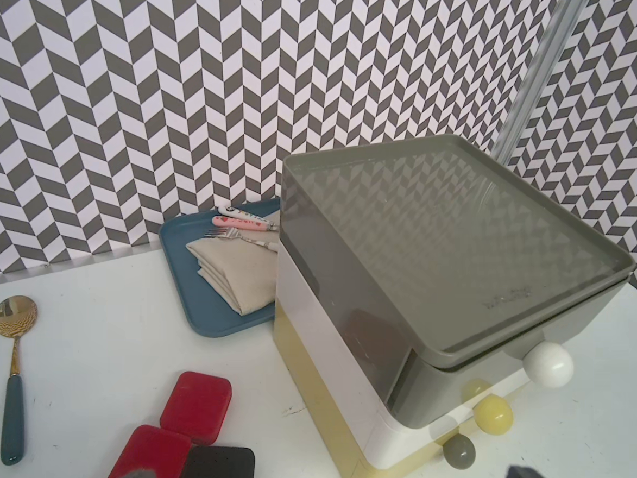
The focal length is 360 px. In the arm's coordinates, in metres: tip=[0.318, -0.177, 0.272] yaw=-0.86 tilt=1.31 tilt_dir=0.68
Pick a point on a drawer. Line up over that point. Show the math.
Drawer: at (437, 261)
Spot straight below the gripper: below the image
Gap right in the image ~ 0.094 m
Gap up in the image ~ 0.150 m
Image right, in the arm's axes = (cos(yaw), sin(yaw)) = (cos(-0.86), sin(-0.86)) = (0.652, -0.758)
Image up, in the arm's axes = (-sin(yaw), cos(yaw)) = (0.758, 0.652)
Move = gap right * image right + gap up * image up = 0.094 * (0.652, -0.758) + 0.150 * (0.758, 0.652) = (0.175, 0.027) m
New position = tip + move = (0.318, -0.177) + (0.175, 0.027) = (0.493, -0.150) m
Length of the move = sqrt(0.175**2 + 0.027**2) = 0.177 m
Lined up before moving (within 0.02 m)? 0.177 >= 0.02, so no
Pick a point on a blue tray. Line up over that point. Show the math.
Blue tray: at (189, 272)
Spot straight below the gripper: below the image
Gap right in the image ~ -0.130 m
Gap up in the image ~ 0.321 m
Image right, in the arm's axes = (cos(yaw), sin(yaw)) = (cos(-0.86), sin(-0.86)) = (0.652, -0.758)
Image up, in the arm's axes = (-sin(yaw), cos(yaw)) = (0.758, 0.652)
Move = gap right * image right + gap up * image up = -0.130 * (0.652, -0.758) + 0.321 * (0.758, 0.652) = (0.159, 0.308) m
New position = tip + move = (0.318, -0.177) + (0.159, 0.308) = (0.477, 0.131) m
Length of the move = sqrt(0.159**2 + 0.308**2) = 0.347 m
Lined up before moving (within 0.02 m)? 0.347 >= 0.02, so no
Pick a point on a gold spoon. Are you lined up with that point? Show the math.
Gold spoon: at (13, 352)
Spot straight below the gripper: below the image
Gap right in the image ~ -0.285 m
Gap up in the image ~ 0.194 m
Image right, in the arm's axes = (cos(yaw), sin(yaw)) = (cos(-0.86), sin(-0.86)) = (0.652, -0.758)
Image up, in the arm's axes = (-sin(yaw), cos(yaw)) = (0.758, 0.652)
Move = gap right * image right + gap up * image up = -0.285 * (0.652, -0.758) + 0.194 * (0.758, 0.652) = (-0.039, 0.343) m
New position = tip + move = (0.318, -0.177) + (-0.039, 0.343) = (0.279, 0.166) m
Length of the move = sqrt((-0.039)**2 + 0.343**2) = 0.345 m
Lined up (within 0.02 m)? 0.345 >= 0.02, so no
